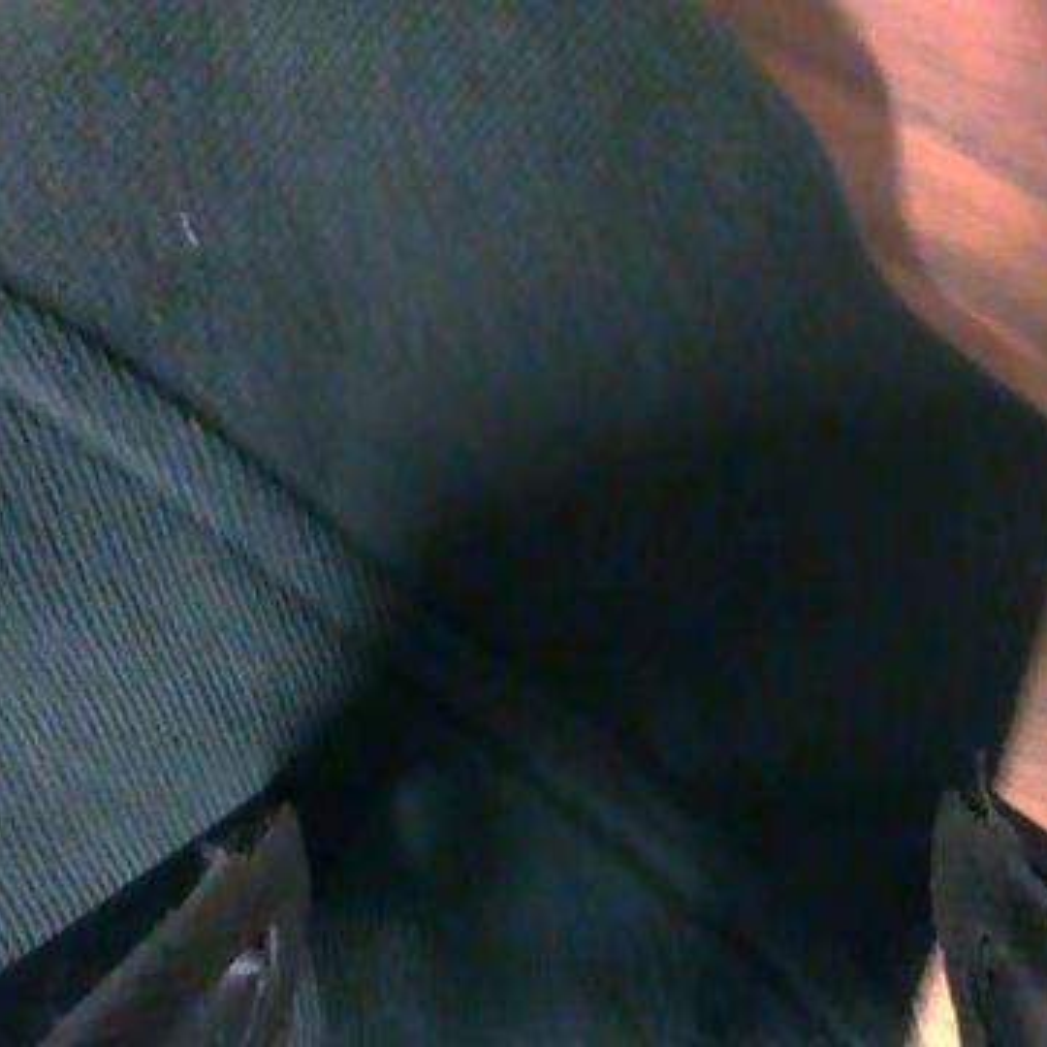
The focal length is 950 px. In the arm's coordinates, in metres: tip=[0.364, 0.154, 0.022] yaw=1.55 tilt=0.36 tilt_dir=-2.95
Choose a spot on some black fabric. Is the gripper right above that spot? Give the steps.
Black fabric: pixel (309, 347)
Spot straight below the gripper: (629, 776)
Error right in the picture ≈ -0.040 m
Error up in the picture ≈ 0.054 m
Picture right, in the arm's axes = (cos(yaw), sin(yaw)) = (cos(1.55), sin(1.55)) = (0.021, 1.000)
Picture up, in the arm's axes = (-sin(yaw), cos(yaw)) = (-1.000, 0.021)
Move = error right * picture right + error up * picture up = -0.040 * (0.021, 1.000) + 0.054 * (-1.000, 0.021) = (-0.055, -0.039) m
Goal = tip + move = (0.364, 0.154) + (-0.055, -0.039) = (0.309, 0.115) m
Distance to move = sqrt((-0.055)^2 + (-0.039)^2) = 0.067 m
Lined up (within 0.02 m)? 0.067 >= 0.02, so no
